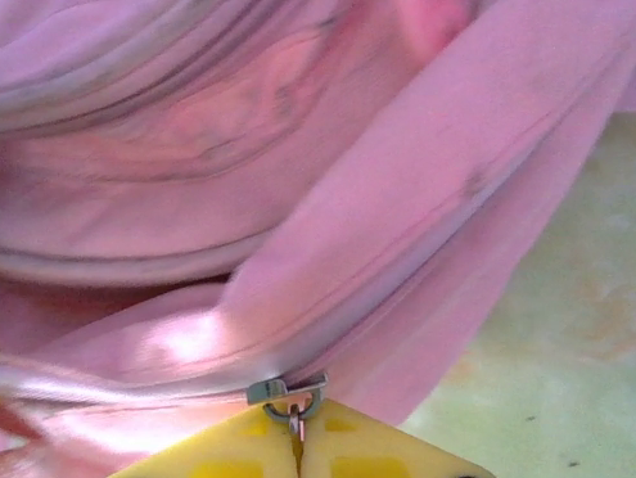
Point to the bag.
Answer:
[258,113]

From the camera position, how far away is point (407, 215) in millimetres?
94

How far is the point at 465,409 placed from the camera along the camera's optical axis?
174 mm

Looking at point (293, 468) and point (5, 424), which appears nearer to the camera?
point (293, 468)

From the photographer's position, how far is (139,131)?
123 millimetres

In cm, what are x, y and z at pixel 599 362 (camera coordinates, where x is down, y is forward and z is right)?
(3.9, 16.4, 8.9)

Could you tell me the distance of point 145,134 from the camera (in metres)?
0.123

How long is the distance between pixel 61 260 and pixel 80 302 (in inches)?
0.51

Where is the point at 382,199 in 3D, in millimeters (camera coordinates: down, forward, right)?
(-7, 95, 12)

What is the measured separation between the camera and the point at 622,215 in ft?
0.559

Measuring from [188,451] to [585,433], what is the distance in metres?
0.139

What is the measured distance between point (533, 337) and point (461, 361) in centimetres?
2.5

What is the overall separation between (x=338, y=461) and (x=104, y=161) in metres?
0.093

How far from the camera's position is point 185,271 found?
0.112m

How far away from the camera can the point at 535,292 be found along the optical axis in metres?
0.174

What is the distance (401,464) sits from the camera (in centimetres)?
7.1

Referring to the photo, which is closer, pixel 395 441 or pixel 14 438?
pixel 395 441

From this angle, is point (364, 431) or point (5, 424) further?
point (5, 424)
